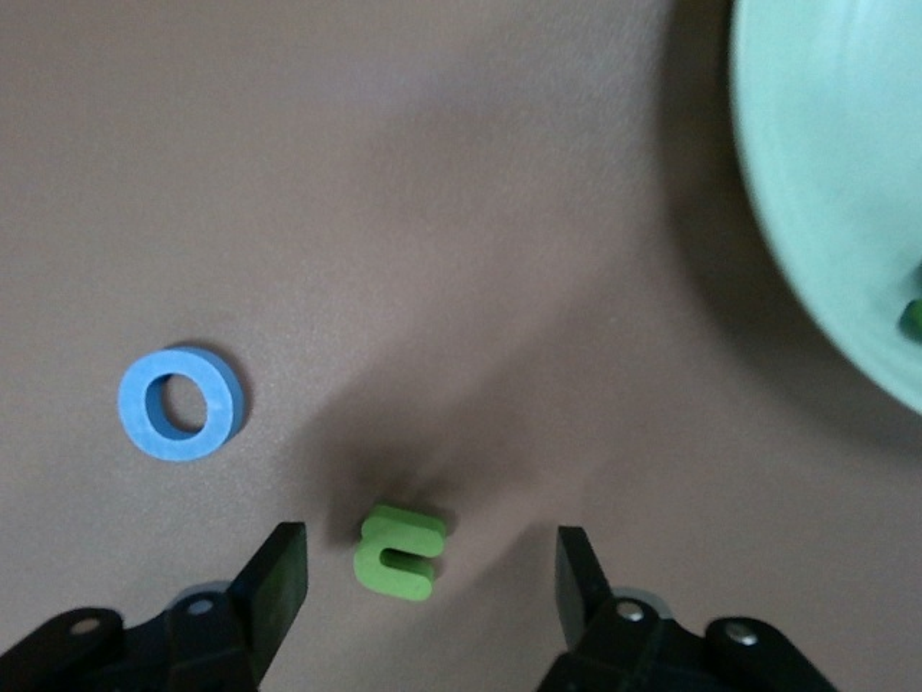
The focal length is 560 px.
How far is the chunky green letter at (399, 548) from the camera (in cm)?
16.1
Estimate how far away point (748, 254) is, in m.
0.155
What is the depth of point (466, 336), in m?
0.159
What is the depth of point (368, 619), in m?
0.174
